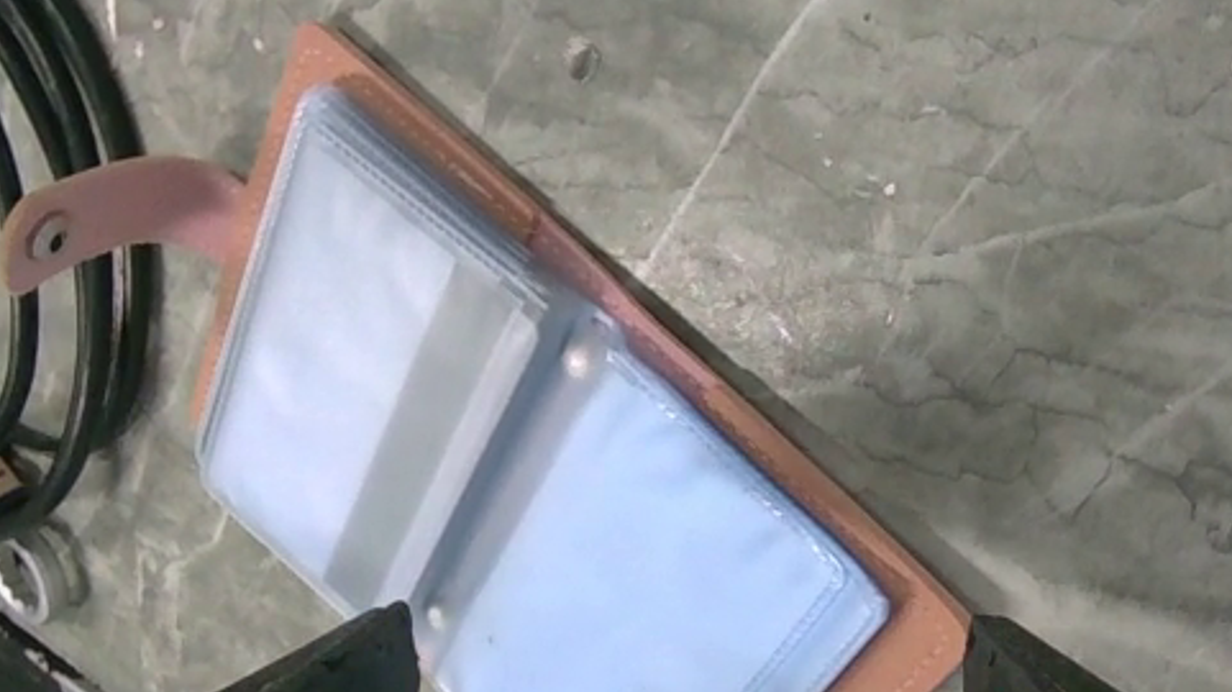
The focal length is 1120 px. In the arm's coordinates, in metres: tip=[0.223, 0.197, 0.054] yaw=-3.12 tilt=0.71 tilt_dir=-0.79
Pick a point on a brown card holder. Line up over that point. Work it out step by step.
Brown card holder: pixel (907, 662)
Going straight down, the gripper lands at: (802, 547)
Error right in the image ≈ 0.016 m
Error up in the image ≈ -0.020 m
Image right, in the arm's axes = (cos(yaw), sin(yaw)) = (cos(-3.12), sin(-3.12)) = (-1.000, -0.022)
Image up, in the arm's axes = (-sin(yaw), cos(yaw)) = (0.022, -1.000)
Move = error right × image right + error up × image up = 0.016 × (-1.000, -0.022) + (-0.020) × (0.022, -1.000) = (-0.016, 0.020) m
New position = tip + move = (0.223, 0.197) + (-0.016, 0.020) = (0.207, 0.217) m
Distance to move = √((-0.016)² + 0.020²) = 0.026 m
Already lined up (within 0.02 m)? 0.026 ≥ 0.02, so no
